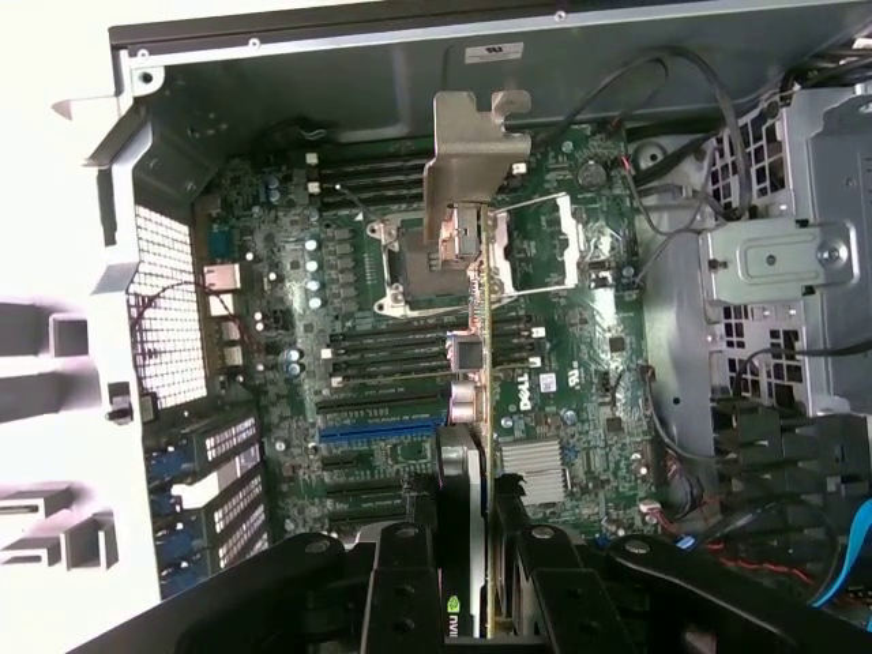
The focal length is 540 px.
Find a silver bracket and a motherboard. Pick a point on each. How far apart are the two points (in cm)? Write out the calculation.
Silver bracket: pixel (767, 259), depth ≈ 31.2 cm
Motherboard: pixel (337, 319), depth ≈ 38.5 cm
Gap across the image ≈ 26.8 cm
Depth gap = 38.5 - 31.2 = 7.3 cm
Straight-line distance = √(gap across the image² + depth gap²) = √(26.8² + 7.3²) = 27.8 cm
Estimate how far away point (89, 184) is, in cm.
25.2
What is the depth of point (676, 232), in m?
0.35
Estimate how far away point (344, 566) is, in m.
0.10
